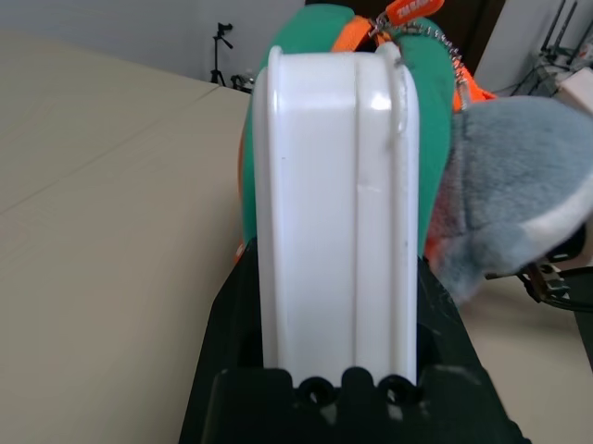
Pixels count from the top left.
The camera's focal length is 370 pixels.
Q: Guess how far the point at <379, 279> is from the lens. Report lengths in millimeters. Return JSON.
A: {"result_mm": 72}
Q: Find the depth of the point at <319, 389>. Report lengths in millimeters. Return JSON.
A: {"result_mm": 67}
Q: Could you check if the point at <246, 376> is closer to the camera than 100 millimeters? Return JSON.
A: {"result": true}
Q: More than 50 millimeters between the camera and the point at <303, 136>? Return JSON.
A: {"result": true}
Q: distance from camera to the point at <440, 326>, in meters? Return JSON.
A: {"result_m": 0.076}
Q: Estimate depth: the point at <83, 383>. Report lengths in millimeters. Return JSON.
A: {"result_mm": 260}
